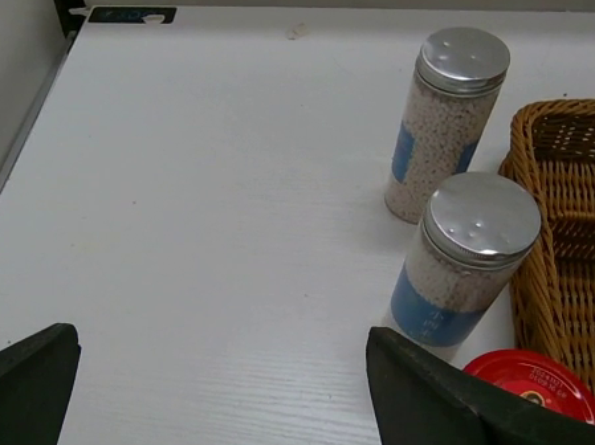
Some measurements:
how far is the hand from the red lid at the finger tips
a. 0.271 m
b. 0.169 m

b

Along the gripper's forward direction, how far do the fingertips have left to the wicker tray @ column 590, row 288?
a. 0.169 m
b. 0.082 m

a

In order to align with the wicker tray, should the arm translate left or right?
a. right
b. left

a

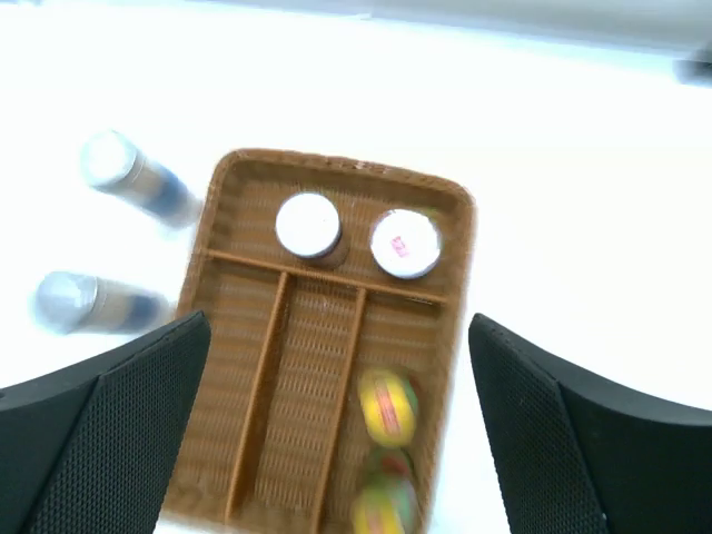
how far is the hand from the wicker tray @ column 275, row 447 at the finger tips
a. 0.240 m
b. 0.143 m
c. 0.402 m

c

